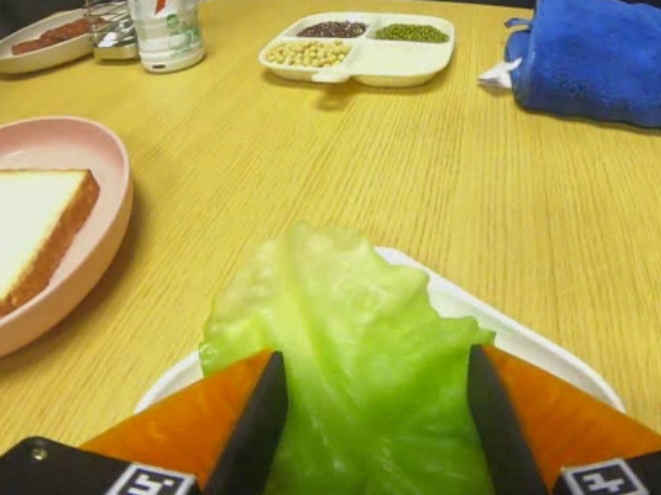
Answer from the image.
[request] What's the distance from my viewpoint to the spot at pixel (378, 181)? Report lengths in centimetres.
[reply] Approximately 25.8 cm.
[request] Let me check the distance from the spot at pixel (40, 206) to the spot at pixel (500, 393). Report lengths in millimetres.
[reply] 236 mm
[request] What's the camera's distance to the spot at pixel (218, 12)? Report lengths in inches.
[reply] Approximately 21.9 in.
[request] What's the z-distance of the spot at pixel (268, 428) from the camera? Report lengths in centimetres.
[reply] Roughly 12.1 cm.
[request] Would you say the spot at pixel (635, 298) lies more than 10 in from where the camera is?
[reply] No.
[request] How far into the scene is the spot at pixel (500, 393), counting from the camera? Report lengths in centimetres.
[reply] The camera is 11.2 cm from the spot at pixel (500, 393).
